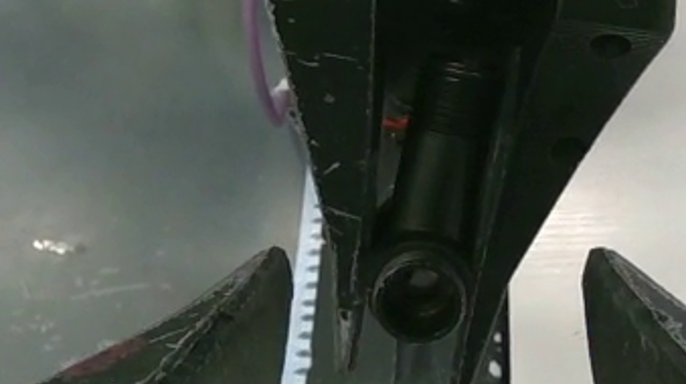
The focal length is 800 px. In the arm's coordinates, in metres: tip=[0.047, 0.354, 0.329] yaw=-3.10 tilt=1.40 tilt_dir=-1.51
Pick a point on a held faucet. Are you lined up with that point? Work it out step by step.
Held faucet: pixel (425, 285)
Going straight down, the gripper lands at: (454, 318)
Error right in the image ≈ -0.007 m
Error up in the image ≈ 0.006 m
Image right, in the arm's axes = (cos(yaw), sin(yaw)) = (cos(-3.10), sin(-3.10)) = (-0.999, -0.042)
Image up, in the arm's axes = (-sin(yaw), cos(yaw)) = (0.042, -0.999)
Move = error right · image right + error up · image up = -0.007 · (-0.999, -0.042) + 0.006 · (0.042, -0.999) = (0.007, -0.006) m
New position = tip + move = (0.047, 0.354) + (0.007, -0.006) = (0.054, 0.348) m
Distance to move = √(0.007² + (-0.006)²) = 0.009 m
Lined up (within 0.02 m)? 0.009 < 0.02, so yes
